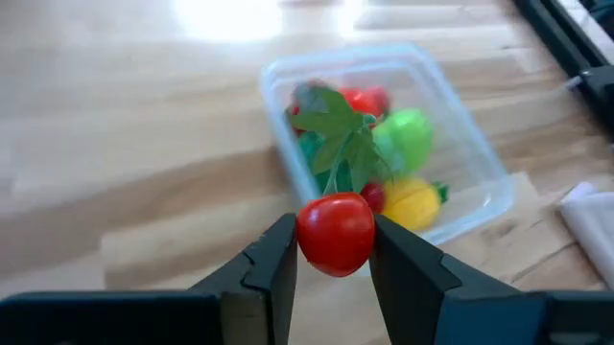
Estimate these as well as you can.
Q1. Any idea how far the spot at 491,312 is from the spot at 408,288? (Unit: centimeters) A rough figure will do.
A1. 3

Q2. I'd like the distance from the camera to the spot at 491,312. (Unit: centimeters) A rough figure will do.
A2. 5

Q3. Find the depth of the spot at 182,109. (Unit: centimeters) A rough figure will do.
A3. 27

